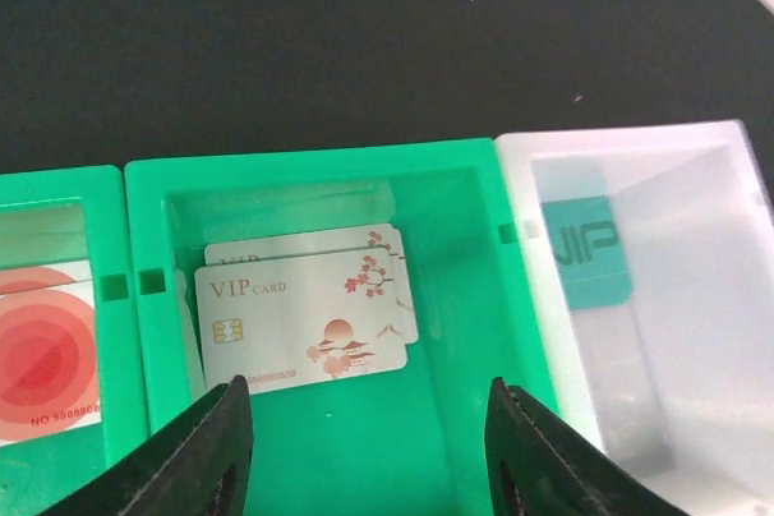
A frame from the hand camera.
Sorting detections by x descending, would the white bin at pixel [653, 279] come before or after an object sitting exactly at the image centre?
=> before
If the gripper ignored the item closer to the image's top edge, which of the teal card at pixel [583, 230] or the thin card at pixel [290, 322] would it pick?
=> the thin card
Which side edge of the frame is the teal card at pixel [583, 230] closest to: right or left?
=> right
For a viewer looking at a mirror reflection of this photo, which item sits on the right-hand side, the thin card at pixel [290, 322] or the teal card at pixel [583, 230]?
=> the thin card
